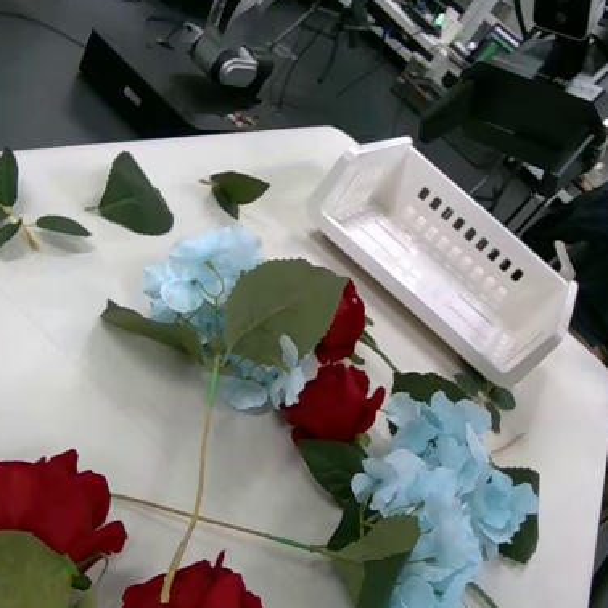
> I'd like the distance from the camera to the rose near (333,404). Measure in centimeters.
It's 52.6 cm away.
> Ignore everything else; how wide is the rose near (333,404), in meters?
I'd say 0.061 m.
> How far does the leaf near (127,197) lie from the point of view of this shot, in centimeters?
About 63.2 cm from the camera.
